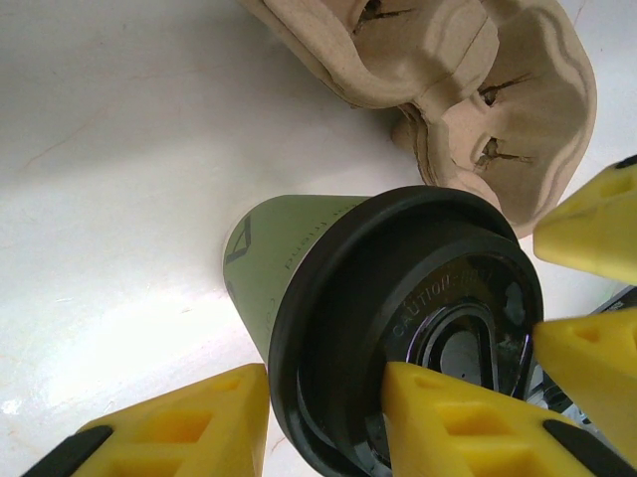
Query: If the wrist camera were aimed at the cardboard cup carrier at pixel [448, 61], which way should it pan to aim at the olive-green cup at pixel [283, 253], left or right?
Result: left
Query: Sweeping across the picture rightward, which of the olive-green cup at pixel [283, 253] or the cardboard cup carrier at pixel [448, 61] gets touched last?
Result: the cardboard cup carrier
